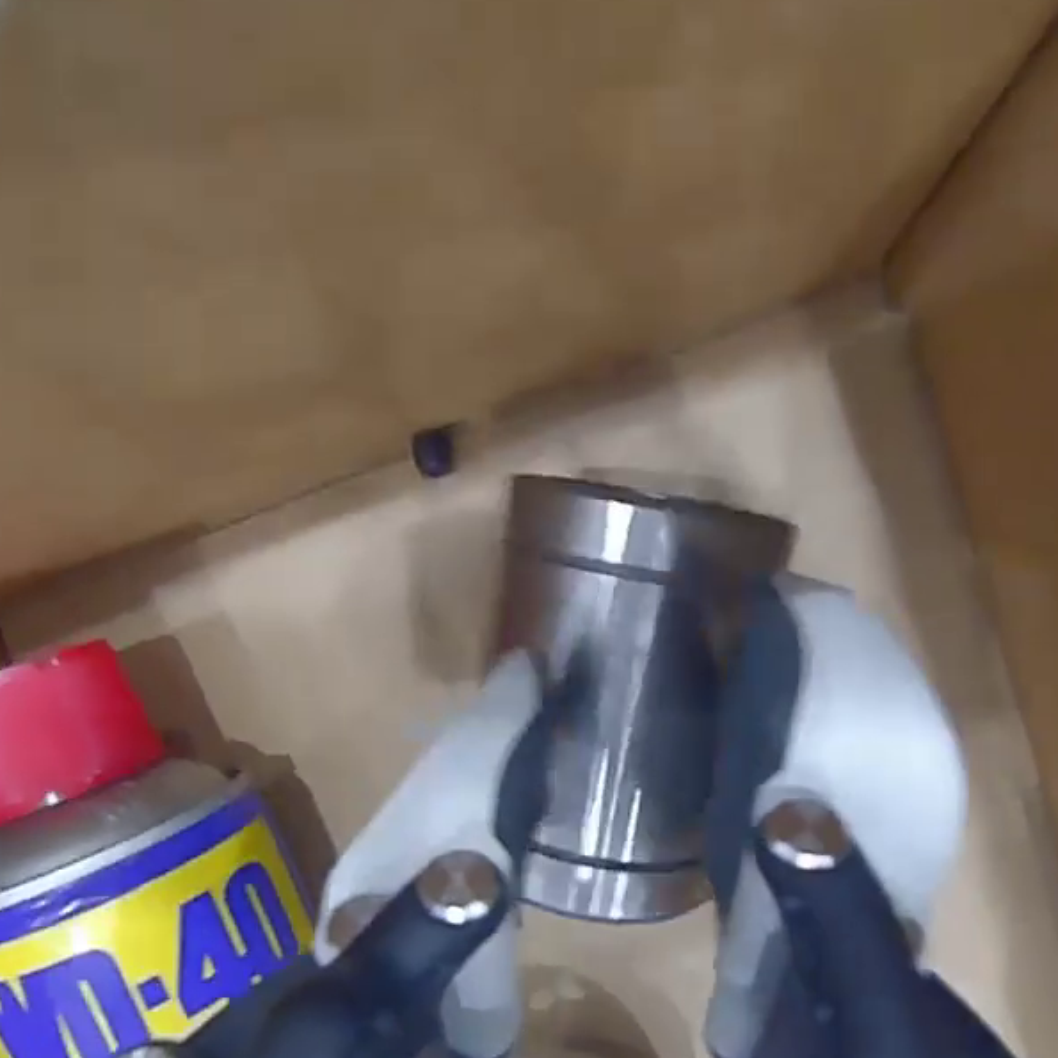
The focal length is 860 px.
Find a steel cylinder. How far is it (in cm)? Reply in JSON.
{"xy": [623, 589], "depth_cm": 13.0}
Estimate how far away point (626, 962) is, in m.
0.20
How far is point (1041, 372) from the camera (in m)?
0.11
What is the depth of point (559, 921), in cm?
19.5
